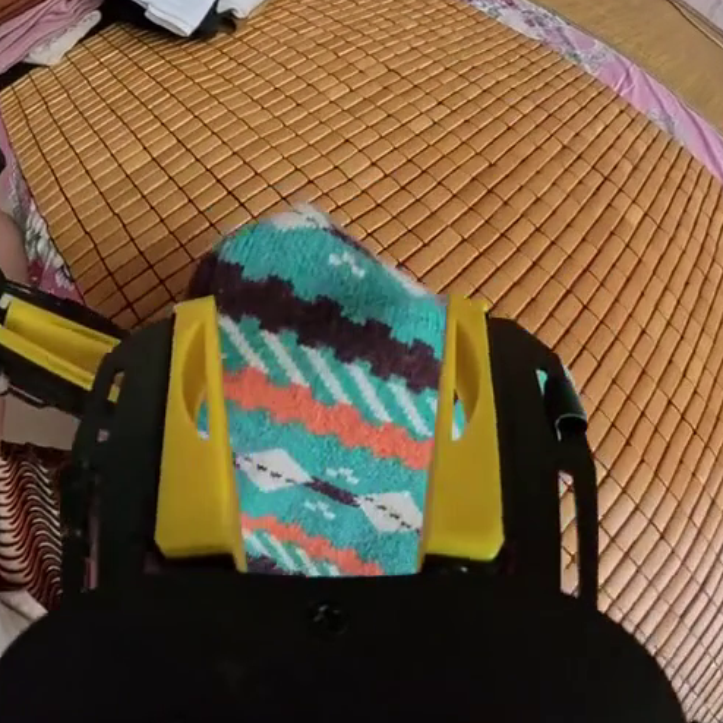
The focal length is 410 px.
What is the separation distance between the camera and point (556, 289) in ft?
1.499

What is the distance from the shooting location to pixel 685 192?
0.532m

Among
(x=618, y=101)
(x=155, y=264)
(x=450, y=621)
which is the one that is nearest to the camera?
(x=450, y=621)

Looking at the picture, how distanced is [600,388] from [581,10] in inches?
38.90

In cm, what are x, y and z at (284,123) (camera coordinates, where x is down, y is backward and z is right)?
(-32.9, -50.3, -10.6)

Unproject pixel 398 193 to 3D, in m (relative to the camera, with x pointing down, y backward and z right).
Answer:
(-0.206, -0.483, 0.049)

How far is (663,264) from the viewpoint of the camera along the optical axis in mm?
483

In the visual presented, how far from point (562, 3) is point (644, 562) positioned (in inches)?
46.27

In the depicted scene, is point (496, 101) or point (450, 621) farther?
point (496, 101)

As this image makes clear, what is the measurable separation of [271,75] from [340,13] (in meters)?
0.252

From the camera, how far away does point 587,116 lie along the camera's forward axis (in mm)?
565

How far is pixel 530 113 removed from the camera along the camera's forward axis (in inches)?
21.69

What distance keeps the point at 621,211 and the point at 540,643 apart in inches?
24.62

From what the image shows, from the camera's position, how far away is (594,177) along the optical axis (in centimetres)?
51.9

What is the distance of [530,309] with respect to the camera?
1.466ft

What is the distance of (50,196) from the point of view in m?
0.438

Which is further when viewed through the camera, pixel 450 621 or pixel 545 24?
pixel 545 24

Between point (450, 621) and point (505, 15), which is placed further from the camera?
point (505, 15)

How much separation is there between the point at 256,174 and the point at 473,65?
0.448 meters

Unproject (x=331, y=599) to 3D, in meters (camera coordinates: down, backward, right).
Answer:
(0.033, -0.053, -0.004)

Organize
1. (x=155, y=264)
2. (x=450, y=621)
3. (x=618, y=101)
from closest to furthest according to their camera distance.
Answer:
(x=450, y=621)
(x=155, y=264)
(x=618, y=101)

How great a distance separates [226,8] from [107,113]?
0.279 metres

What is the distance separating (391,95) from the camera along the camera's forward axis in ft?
1.763
